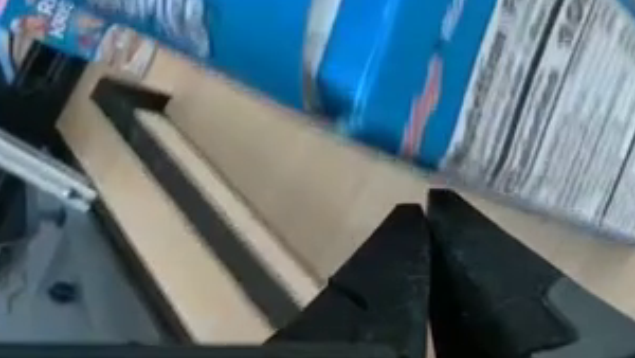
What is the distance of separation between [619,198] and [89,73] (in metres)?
0.56

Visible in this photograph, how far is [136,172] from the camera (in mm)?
553

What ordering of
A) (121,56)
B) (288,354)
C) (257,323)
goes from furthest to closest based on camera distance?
(121,56) > (257,323) > (288,354)

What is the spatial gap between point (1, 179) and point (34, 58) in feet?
0.41

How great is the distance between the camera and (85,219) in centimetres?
59.1

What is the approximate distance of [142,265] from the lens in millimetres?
529

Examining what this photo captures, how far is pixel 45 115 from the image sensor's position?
645 mm

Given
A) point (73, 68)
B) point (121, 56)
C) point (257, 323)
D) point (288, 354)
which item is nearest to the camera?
point (288, 354)

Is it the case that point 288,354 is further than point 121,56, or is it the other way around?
point 121,56

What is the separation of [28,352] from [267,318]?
0.40 m

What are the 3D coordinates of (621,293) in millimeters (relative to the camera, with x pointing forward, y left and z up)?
(167, -74, -28)

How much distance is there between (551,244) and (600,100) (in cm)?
6.7

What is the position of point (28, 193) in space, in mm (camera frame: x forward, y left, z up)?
(682, 277, -12)

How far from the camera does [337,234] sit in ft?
0.74

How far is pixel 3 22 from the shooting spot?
484mm

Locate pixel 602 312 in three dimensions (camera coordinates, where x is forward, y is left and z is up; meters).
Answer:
(0.066, -0.027, -0.013)

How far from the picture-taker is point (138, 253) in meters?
0.53

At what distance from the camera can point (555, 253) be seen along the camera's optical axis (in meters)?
0.18

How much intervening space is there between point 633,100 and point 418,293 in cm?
8.4

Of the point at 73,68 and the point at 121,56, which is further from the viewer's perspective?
the point at 73,68

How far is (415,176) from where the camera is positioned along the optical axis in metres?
0.21

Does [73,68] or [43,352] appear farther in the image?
[73,68]

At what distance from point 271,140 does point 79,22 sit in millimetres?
327
